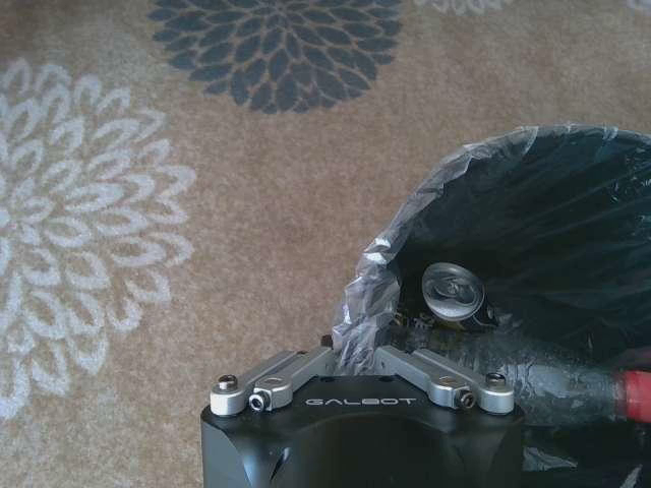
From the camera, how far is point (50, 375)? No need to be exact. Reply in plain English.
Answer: Point (50, 375) has a depth from the camera of 42 centimetres.
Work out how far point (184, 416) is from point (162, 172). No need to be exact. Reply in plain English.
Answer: The real-world distance between point (184, 416) and point (162, 172) is approximately 29 centimetres.
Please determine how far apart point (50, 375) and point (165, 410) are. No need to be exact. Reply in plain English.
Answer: distance from point (50, 375) to point (165, 410) is roughly 12 centimetres
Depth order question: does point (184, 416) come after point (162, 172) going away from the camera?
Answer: no
